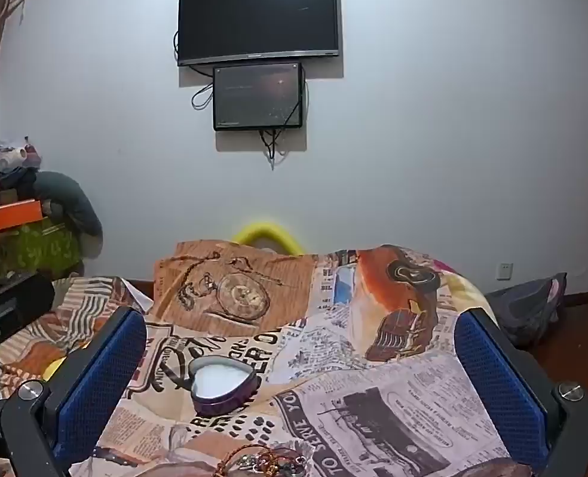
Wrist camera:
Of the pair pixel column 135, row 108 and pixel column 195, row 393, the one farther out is pixel column 135, row 108.
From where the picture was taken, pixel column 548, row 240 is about 5.3 ft away.
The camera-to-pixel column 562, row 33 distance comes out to 4.3 ft.
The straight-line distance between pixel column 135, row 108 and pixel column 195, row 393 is 5.1 ft.
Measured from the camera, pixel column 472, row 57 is 4.6 ft away.
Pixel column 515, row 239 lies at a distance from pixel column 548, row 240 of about 0.7 ft.
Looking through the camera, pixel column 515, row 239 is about 5.4 ft away.
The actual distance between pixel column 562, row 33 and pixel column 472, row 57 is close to 2.0 ft.
